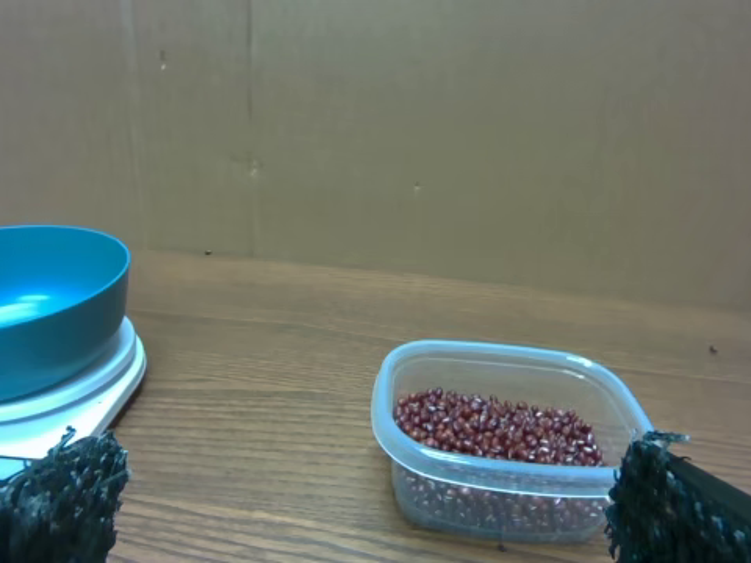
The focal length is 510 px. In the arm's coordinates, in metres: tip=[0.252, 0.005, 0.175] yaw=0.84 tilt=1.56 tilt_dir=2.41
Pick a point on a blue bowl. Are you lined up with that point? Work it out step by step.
Blue bowl: pixel (0, 297)
Going straight down, the gripper lands: below the picture
Gap right in the picture ≈ -0.286 m
Gap up in the picture ≈ 0.280 m
Picture right, in the arm's axes = (cos(yaw), sin(yaw)) = (cos(0.84), sin(0.84)) = (0.667, 0.745)
Picture up, in the arm's axes = (-sin(yaw), cos(yaw)) = (-0.745, 0.667)
Move = gap right × picture right + gap up × picture up = -0.286 × (0.667, 0.745) + 0.280 × (-0.745, 0.667) = (-0.399, -0.026) m
Goal = tip + move = (0.252, 0.005) + (-0.399, -0.026) = (-0.147, -0.021) m
Length of the move = √((-0.399)² + (-0.026)²) = 0.400 m
Lined up (within 0.02 m)? 0.400 ≥ 0.02, so no
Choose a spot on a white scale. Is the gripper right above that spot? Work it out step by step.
White scale: pixel (14, 429)
Going straight down, the gripper lands: below the picture
Gap right in the picture ≈ -0.211 m
Gap up in the picture ≈ 0.169 m
Picture right, in the arm's axes = (cos(yaw), sin(yaw)) = (cos(0.84), sin(0.84)) = (0.667, 0.745)
Picture up, in the arm's axes = (-sin(yaw), cos(yaw)) = (-0.745, 0.667)
Move = gap right × picture right + gap up × picture up = -0.211 × (0.667, 0.745) + 0.169 × (-0.745, 0.667) = (-0.267, -0.044) m
Goal = tip + move = (0.252, 0.005) + (-0.267, -0.044) = (-0.015, -0.039) m
Length of the move = √((-0.267)² + (-0.044)²) = 0.271 m
Lined up (within 0.02 m)? 0.271 ≥ 0.02, so no
